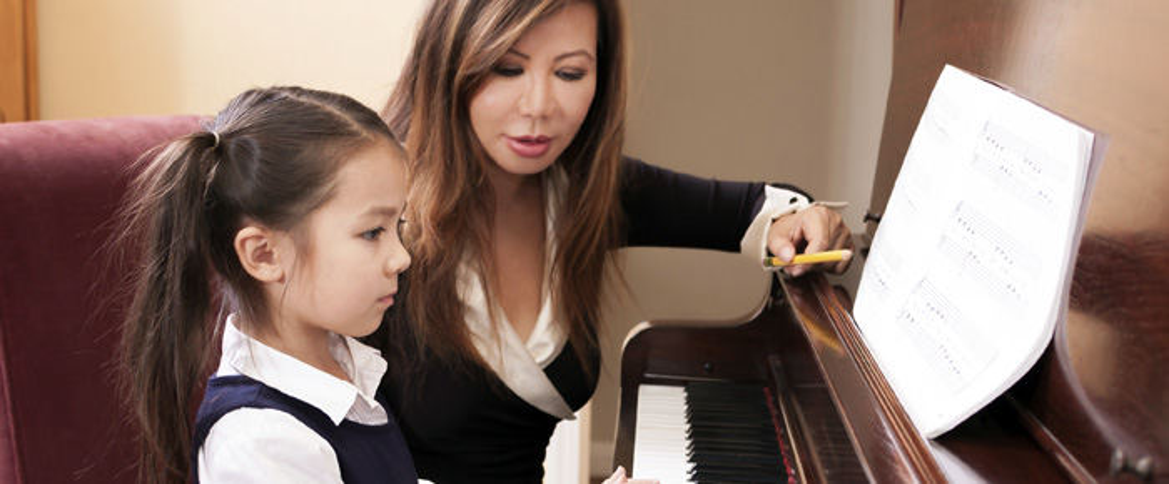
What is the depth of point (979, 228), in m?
0.916
